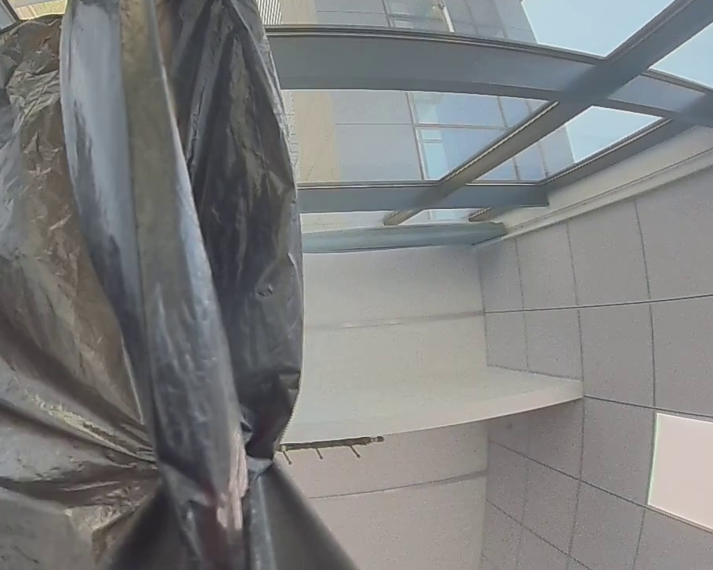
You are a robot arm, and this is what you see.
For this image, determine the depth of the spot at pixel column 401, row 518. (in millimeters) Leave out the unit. 3567
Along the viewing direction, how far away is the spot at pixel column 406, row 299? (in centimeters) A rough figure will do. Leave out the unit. 365
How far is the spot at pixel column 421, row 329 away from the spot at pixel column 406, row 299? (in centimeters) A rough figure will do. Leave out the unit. 29
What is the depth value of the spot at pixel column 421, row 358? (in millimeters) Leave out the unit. 3626
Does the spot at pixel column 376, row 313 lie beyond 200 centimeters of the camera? Yes.
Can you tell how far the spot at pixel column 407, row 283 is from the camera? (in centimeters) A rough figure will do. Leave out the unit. 367
